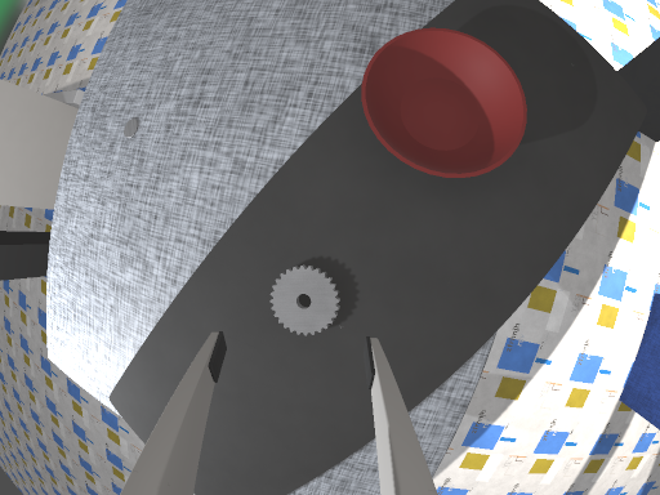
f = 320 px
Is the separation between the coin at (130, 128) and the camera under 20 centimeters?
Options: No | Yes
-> No
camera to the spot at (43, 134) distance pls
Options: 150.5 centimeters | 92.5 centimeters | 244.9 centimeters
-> 92.5 centimeters
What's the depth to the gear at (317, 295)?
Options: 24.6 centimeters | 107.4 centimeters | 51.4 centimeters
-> 24.6 centimeters
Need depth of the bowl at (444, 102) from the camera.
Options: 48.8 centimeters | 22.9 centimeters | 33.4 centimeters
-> 22.9 centimeters
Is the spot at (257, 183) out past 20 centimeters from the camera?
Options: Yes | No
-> Yes
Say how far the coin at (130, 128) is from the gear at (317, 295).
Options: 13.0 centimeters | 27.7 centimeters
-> 27.7 centimeters
